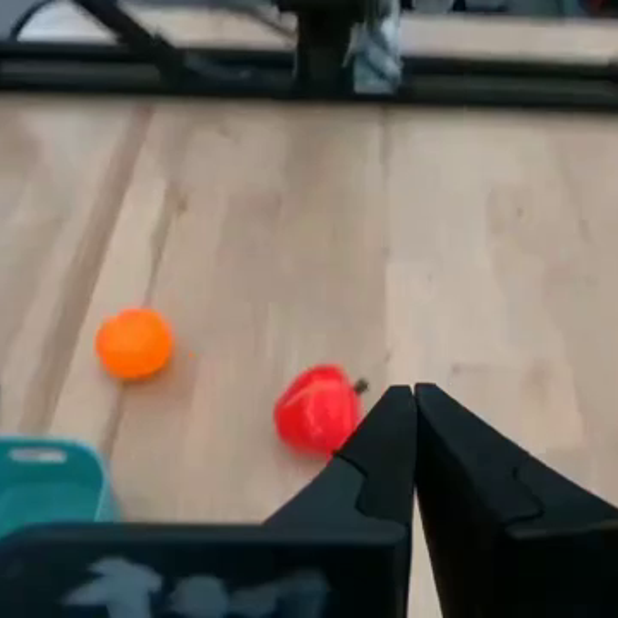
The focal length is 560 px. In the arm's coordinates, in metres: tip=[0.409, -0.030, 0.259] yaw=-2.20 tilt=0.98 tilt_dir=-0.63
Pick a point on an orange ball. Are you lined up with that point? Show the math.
Orange ball: at (134, 344)
Where the gripper would land, going straight down: (366, 607)
Error right in the image ≈ -0.160 m
Error up in the image ≈ 0.155 m
Image right, in the arm's axes = (cos(yaw), sin(yaw)) = (cos(-2.20), sin(-2.20)) = (-0.589, -0.808)
Image up, in the arm's axes = (-sin(yaw), cos(yaw)) = (0.808, -0.589)
Move = error right · image right + error up · image up = -0.160 · (-0.589, -0.808) + 0.155 · (0.808, -0.589) = (0.219, 0.038) m
Goal = tip + move = (0.409, -0.030) + (0.219, 0.038) = (0.628, 0.008) m
Distance to move = √(0.219² + 0.038²) = 0.222 m
Lined up (within 0.02 m)? 0.222 ≥ 0.02, so no
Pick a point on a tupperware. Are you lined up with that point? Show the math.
Tupperware: at (0, 490)
Where the gripper would land, going straight down: (366, 607)
Error right in the image ≈ -0.227 m
Error up in the image ≈ 0.060 m
Image right, in the arm's axes = (cos(yaw), sin(yaw)) = (cos(-2.20), sin(-2.20)) = (-0.589, -0.808)
Image up, in the arm's axes = (-sin(yaw), cos(yaw)) = (0.808, -0.589)
Move = error right · image right + error up · image up = -0.227 · (-0.589, -0.808) + 0.060 · (0.808, -0.589) = (0.182, 0.148) m
Goal = tip + move = (0.409, -0.030) + (0.182, 0.148) = (0.591, 0.118) m
Distance to move = √(0.182² + 0.148²) = 0.235 m
Lined up (within 0.02 m)? 0.235 ≥ 0.02, so no
